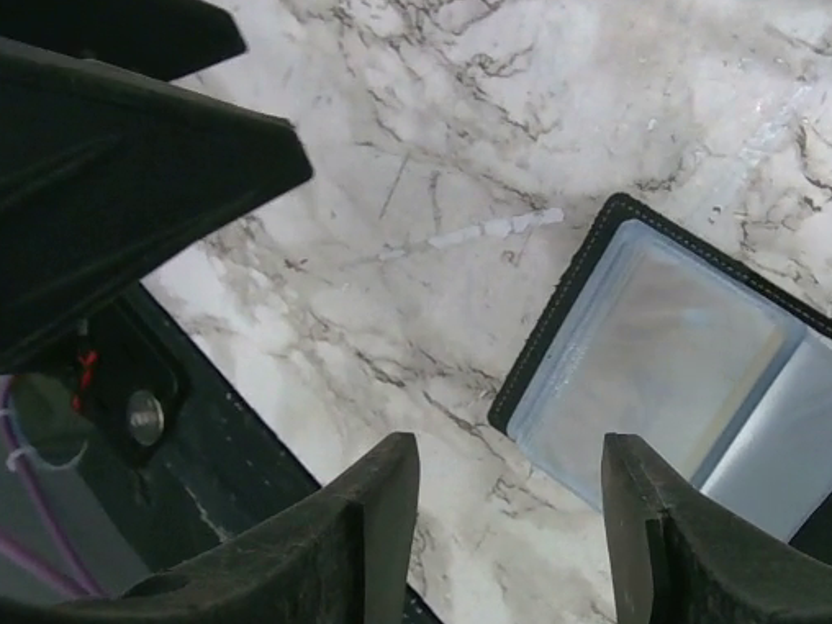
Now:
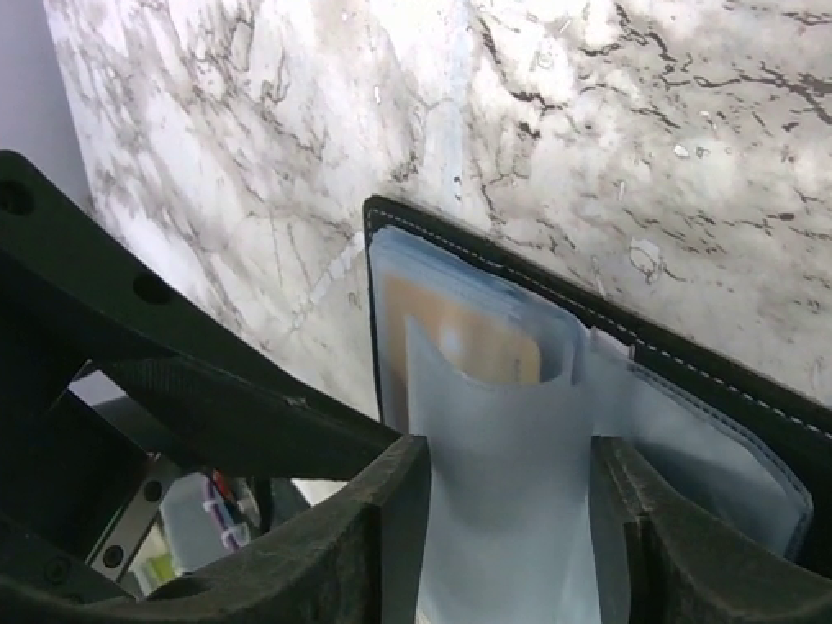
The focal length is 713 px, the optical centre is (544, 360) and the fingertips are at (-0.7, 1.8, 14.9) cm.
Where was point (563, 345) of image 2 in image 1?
[800, 340]
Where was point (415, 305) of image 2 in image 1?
[665, 283]
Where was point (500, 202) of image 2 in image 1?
[757, 237]
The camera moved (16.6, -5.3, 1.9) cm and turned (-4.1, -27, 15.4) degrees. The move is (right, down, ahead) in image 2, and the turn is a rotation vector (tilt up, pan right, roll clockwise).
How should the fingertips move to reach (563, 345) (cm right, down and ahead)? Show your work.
Same point in image 1: (800, 340)
Lens distortion: small
Corrected for the turn = (800, 340) rotated by (4.1, 27, -15.4) degrees = (1271, 121)
Shift in x = 1271 - 563 = 708 px
Pixels from centre = 1271 - 544 = 727 px
Depth = (focal length · move right - pixels from centre · move ahead) / shift = (713 · 16.6 - 727 · 1.9) / 708 = (11835.8 - 1381.3) / 708 = 10454.5 / 708 = 14.8 cm
Right of the camera = (x - centre x) · depth / focal length = (563 - 544) · 14.8 / 713 = 0.4 cm
Down from the camera = (y - centre y) · depth / focal length = (345 - 360) · 14.8 / 713 = -0.3 cm
From the fingertips = (right, down, depth) - fingertips = (0.4, -0.3, 14.8) - (-0.7, 1.8, 14.9) = (1.1, -2.1, -0.1) cm
Between the fingers? maybe
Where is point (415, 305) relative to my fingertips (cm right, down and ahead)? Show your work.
Same point in image 1: (665, 283)
Lens distortion: small
Corrected for the turn = (665, 283) rotated by (4.1, 27, -15.4) degrees = (1032, 119)
Shift in x = 1032 - 415 = 617 px
Pixels from centre = 1032 - 544 = 488 px
Depth = (focal length · move right - pixels from centre · move ahead) / shift = (713 · 16.6 - 488 · 1.9) / 617 = (11835.8 - 927.2) / 617 = 10908.6 / 617 = 17.7 cm
Right of the camera = (x - centre x) · depth / focal length = (415 - 544) · 17.7 / 713 = -3.2 cm
Down from the camera = (y - centre y) · depth / focal length = (305 - 360) · 17.7 / 713 = -1.4 cm
From the fingertips = (right, down, depth) - fingertips = (-3.2, -1.4, 17.7) - (-0.7, 1.8, 14.9) = (-2.5, -3.2, 2.8) cm
Between the fingers? no
